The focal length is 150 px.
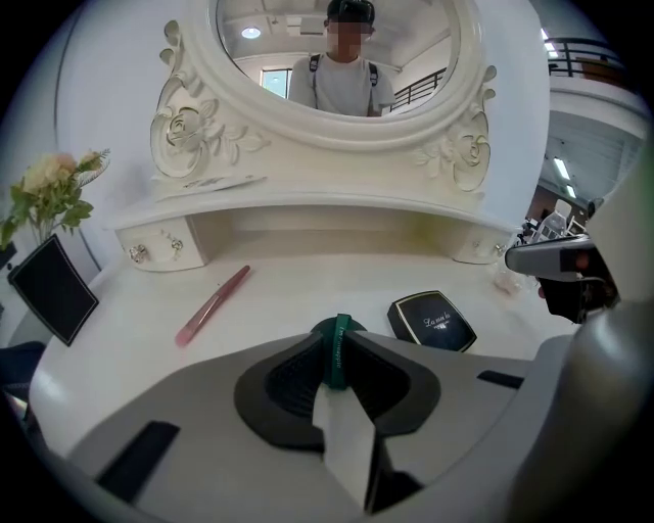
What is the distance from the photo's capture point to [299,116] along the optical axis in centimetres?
16.3

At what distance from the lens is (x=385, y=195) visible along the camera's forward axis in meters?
0.151

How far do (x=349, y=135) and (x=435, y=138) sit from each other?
0.528 ft

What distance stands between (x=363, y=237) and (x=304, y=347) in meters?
0.218

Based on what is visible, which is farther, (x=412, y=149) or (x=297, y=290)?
(x=412, y=149)

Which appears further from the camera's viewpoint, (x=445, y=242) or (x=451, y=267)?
(x=445, y=242)

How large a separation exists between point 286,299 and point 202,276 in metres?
0.117

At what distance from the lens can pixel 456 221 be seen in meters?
0.210

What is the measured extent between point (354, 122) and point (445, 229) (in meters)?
0.232

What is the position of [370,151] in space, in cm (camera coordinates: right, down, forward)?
(6.5, -16.7, 20.8)

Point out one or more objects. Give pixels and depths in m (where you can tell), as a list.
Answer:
- black square stand (53, 288)
- pink pencil (212, 303): 0.127 m
- thin green round case (336, 351): 0.104 m
- oval mirror (342, 61)
- black square compact (432, 319): 0.112 m

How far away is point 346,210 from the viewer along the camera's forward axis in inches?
10.38

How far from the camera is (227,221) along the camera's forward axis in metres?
0.225

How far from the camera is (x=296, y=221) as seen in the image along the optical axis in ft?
0.865

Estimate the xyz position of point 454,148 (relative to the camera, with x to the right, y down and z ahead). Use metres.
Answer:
(0.234, -0.207, 0.204)

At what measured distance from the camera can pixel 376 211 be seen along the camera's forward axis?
27.0cm

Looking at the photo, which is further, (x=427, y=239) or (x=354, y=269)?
(x=427, y=239)

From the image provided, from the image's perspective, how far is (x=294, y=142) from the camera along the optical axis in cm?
19.3
